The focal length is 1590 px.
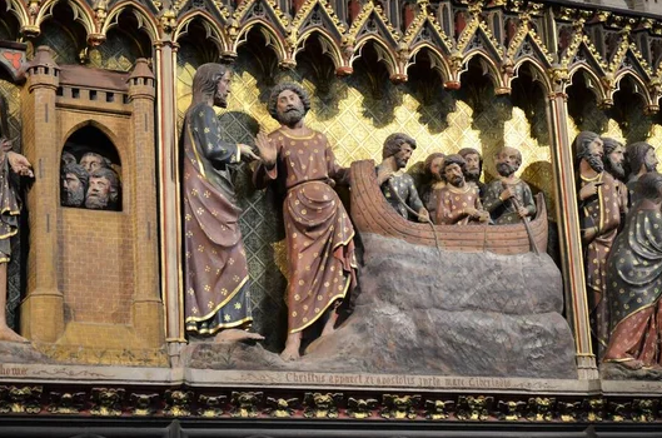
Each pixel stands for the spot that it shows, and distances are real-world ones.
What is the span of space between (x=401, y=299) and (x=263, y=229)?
133 cm

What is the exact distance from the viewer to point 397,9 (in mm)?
14089

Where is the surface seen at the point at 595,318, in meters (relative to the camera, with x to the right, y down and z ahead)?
(2.38, 0.90, 14.29)

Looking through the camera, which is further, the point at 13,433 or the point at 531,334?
the point at 531,334

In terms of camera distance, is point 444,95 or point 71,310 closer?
point 71,310

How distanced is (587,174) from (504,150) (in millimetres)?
838

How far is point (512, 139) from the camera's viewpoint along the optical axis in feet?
48.6

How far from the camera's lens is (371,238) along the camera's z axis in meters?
13.3

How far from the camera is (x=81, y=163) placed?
12.7m

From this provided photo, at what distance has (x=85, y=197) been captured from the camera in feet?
41.2

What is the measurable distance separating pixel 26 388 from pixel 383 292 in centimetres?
314

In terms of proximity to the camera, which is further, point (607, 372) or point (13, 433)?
point (607, 372)

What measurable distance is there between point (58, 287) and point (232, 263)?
4.52ft

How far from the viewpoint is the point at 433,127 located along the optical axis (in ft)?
47.8

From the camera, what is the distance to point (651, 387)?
13794mm

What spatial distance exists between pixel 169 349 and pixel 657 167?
5.63m

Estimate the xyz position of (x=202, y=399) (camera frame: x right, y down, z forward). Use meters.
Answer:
(-0.98, 1.38, 12.13)

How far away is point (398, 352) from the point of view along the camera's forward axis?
1293 centimetres

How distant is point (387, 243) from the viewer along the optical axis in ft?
43.4

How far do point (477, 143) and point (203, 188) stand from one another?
3.14 meters

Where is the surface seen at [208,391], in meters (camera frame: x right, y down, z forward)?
(-0.94, 1.31, 12.13)
